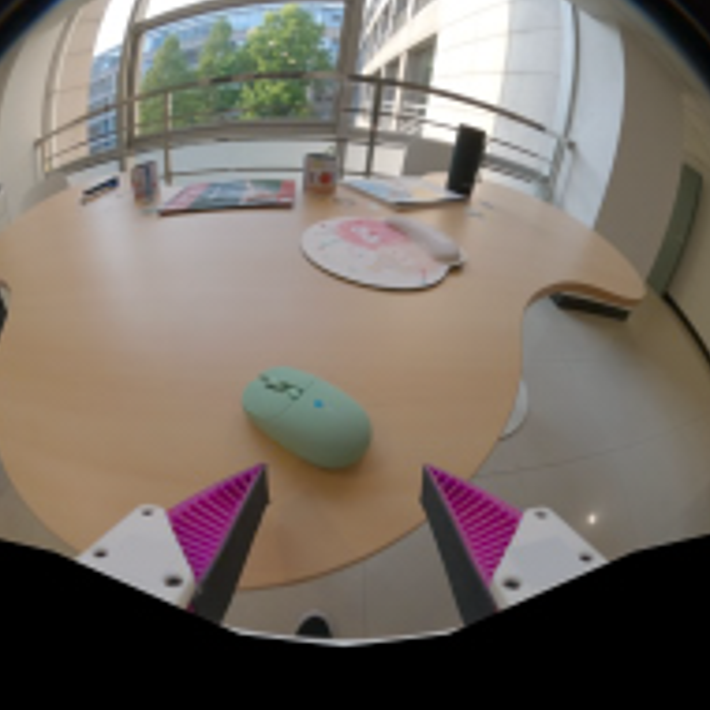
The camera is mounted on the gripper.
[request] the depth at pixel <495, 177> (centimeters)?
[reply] 190.8 centimeters
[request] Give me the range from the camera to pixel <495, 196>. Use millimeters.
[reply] 895 millimeters
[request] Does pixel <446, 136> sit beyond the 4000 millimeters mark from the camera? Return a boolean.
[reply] False
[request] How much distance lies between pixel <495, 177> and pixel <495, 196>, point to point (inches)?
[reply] 53.8 inches
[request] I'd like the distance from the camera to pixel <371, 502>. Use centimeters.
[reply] 20.4 centimeters
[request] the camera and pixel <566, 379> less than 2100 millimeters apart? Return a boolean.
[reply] True
